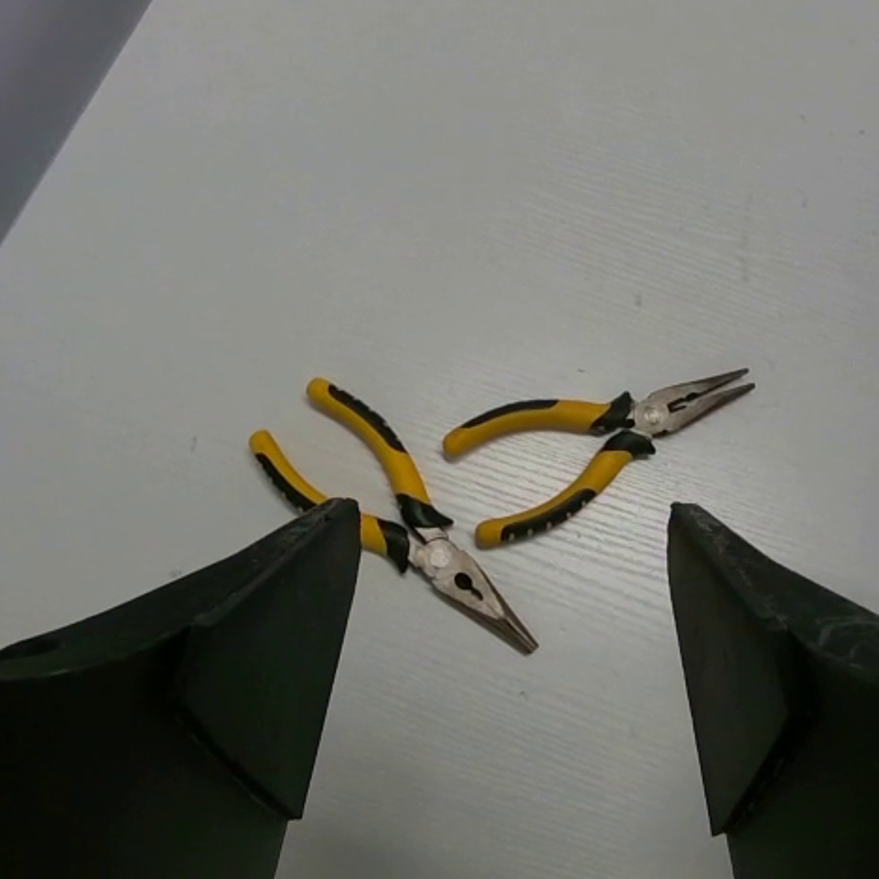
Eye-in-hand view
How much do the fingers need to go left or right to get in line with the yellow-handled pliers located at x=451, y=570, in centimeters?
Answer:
3.4 left
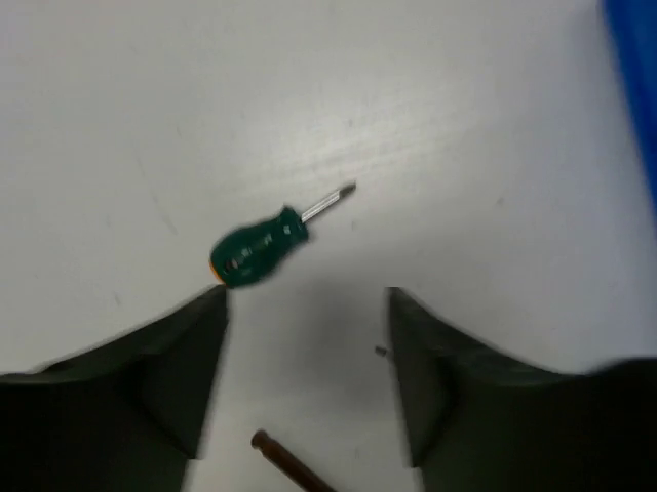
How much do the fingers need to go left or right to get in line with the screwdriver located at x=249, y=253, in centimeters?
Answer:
3.6 left
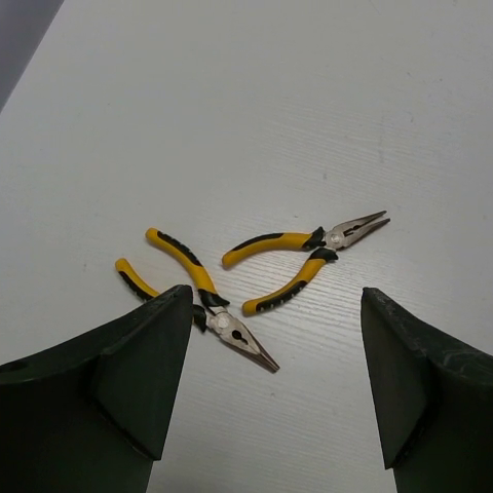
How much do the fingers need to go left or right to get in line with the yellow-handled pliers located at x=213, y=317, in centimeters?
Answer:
5.9 left
